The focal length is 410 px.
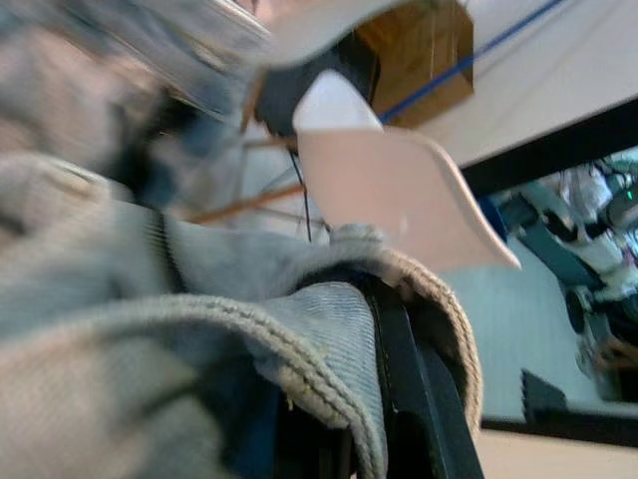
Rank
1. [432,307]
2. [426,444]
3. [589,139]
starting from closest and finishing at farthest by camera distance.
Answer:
1. [426,444]
2. [432,307]
3. [589,139]

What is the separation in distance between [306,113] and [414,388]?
786mm

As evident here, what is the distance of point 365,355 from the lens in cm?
6.5

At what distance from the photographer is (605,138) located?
952 millimetres

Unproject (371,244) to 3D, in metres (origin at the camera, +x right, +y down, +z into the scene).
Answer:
(0.012, 0.003, 0.089)

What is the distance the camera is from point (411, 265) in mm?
83

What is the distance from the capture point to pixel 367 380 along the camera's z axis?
62 millimetres

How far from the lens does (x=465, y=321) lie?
0.081 m

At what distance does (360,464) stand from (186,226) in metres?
0.083

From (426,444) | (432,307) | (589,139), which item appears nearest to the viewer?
(426,444)

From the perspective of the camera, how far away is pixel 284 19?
581mm

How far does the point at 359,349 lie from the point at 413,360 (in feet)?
0.033

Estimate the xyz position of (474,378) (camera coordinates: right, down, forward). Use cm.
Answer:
(3.1, 2.9, 7.8)

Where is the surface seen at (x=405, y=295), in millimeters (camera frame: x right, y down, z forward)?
(18, 13, 85)

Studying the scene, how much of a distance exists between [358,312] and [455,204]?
0.475 meters

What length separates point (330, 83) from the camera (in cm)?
86.0

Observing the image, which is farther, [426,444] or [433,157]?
[433,157]

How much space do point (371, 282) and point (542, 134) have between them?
3.556 feet

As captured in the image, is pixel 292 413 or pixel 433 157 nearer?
pixel 292 413

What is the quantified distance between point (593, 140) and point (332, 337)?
1145 millimetres

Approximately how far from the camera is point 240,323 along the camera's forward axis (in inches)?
2.42

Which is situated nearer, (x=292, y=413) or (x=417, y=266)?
(x=292, y=413)

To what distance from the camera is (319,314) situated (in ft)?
0.225
